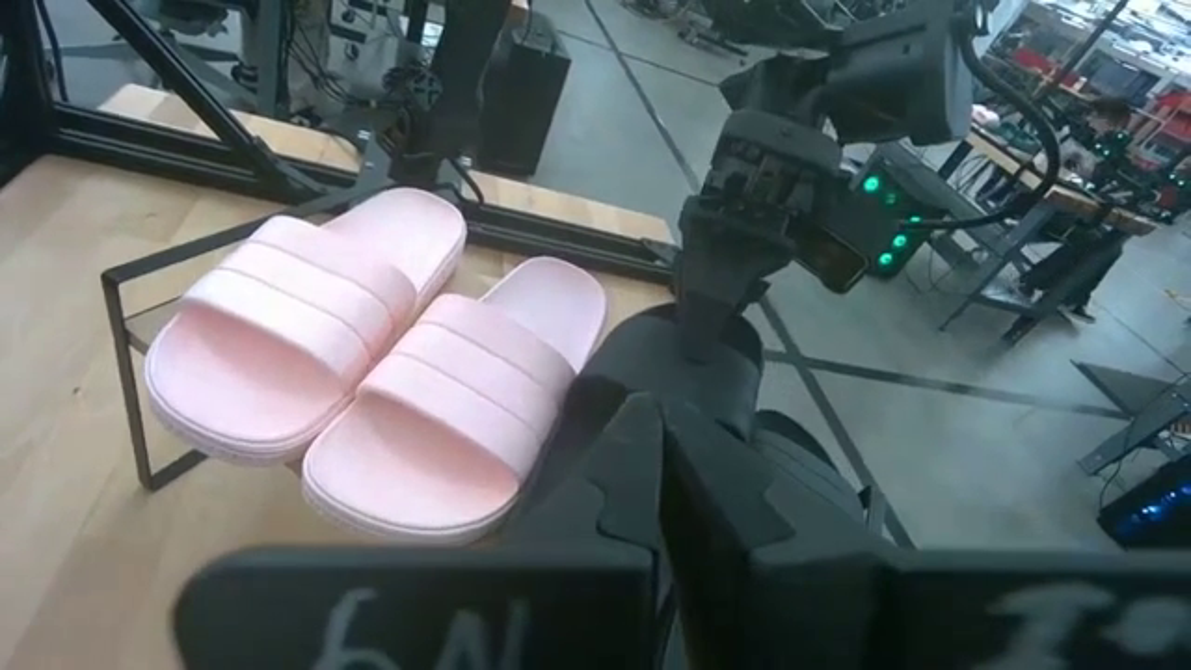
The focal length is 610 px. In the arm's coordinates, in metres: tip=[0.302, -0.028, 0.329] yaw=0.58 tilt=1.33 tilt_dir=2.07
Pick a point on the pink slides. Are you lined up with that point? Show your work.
Pink slides: pixel (374, 354)
Where the gripper would land if lowered straight down: below the picture
Offset right in the picture ≈ -0.081 m
Offset up in the picture ≈ 0.161 m
Picture right, in the arm's axes = (cos(yaw), sin(yaw)) = (cos(0.58), sin(0.58)) = (0.836, 0.548)
Picture up, in the arm's axes = (-sin(yaw), cos(yaw)) = (-0.548, 0.836)
Move = offset right × picture right + offset up × picture up = -0.081 × (0.836, 0.548) + 0.161 × (-0.548, 0.836) = (-0.156, 0.090) m
Target = tip + move = (0.302, -0.028) + (-0.156, 0.090) = (0.146, 0.062) m
Length of the move = √((-0.156)² + 0.090²) = 0.180 m
Lined up (within 0.02 m)? 0.180 ≥ 0.02, so no
